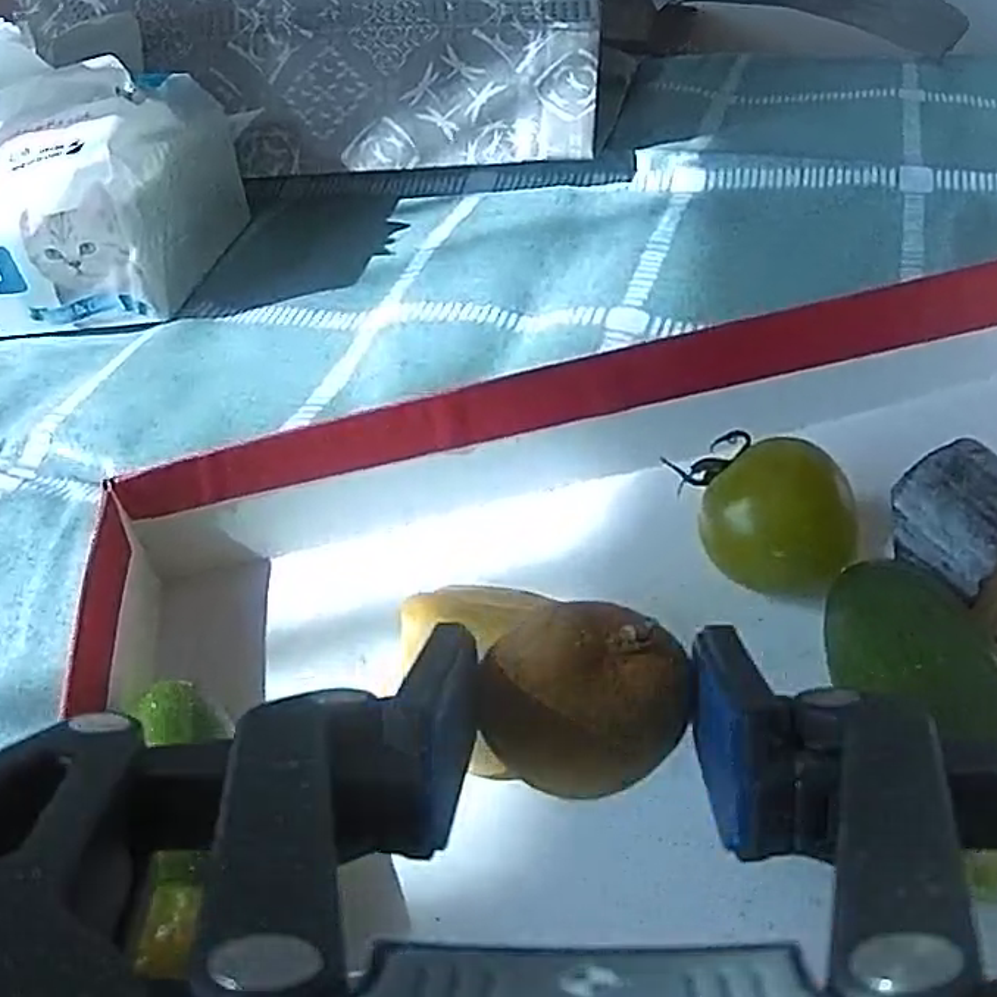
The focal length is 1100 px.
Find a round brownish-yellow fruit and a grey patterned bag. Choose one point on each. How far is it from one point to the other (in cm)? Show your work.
Round brownish-yellow fruit: pixel (585, 693), depth ≈ 13.6 cm
Grey patterned bag: pixel (397, 28), depth ≈ 45.1 cm
Gap across the image ≈ 20.8 cm
Depth gap = 45.1 - 13.6 = 31.5 cm
Distance = sqrt(gap across the image^2 + depth gap^2) = sqrt(20.8^2 + 31.5^2) = 37.7 cm
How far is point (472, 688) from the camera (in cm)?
13.1
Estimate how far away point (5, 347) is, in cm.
39.8
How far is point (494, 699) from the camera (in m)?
0.139
